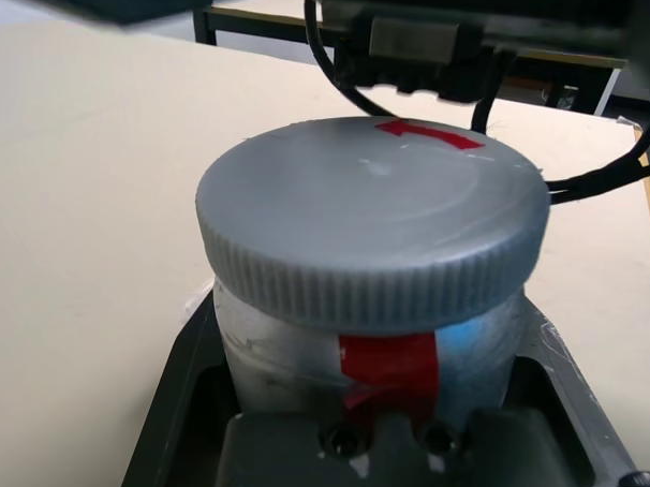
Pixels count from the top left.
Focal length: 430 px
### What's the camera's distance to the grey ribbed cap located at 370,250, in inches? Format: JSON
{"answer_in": 2.4}

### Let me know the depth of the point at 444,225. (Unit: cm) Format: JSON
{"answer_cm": 6.5}

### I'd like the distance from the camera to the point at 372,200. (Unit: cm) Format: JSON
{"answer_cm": 7.1}

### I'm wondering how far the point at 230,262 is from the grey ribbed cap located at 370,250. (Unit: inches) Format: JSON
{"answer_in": 0.9}

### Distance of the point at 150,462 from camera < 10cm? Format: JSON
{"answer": true}

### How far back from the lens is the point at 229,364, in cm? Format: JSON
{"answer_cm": 8.1}

